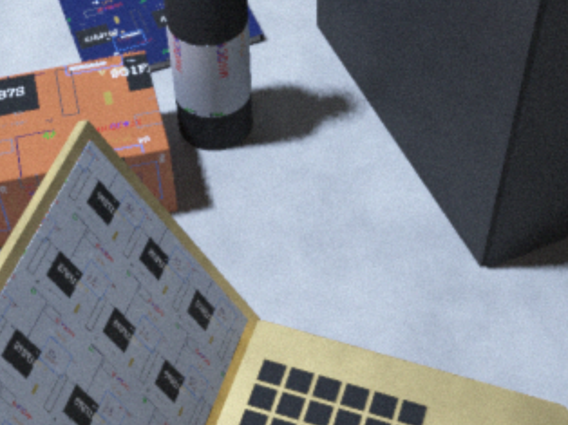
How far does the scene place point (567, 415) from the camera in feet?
2.38

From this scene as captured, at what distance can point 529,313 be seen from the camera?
78.7 cm

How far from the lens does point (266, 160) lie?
872 millimetres

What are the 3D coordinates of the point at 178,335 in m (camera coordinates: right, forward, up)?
(-0.066, 0.703, -0.076)

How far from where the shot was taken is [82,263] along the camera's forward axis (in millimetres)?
642

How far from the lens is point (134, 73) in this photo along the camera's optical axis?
32.66 inches

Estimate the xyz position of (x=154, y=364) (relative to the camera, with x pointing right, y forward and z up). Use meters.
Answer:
(-0.078, 0.683, -0.092)

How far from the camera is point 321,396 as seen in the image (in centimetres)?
73.5

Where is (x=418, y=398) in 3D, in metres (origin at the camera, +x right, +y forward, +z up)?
(0.087, 0.734, -0.120)

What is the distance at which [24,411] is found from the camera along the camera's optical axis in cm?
59.8

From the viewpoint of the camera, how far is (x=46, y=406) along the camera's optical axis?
0.61 metres

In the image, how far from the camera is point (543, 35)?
62.4cm
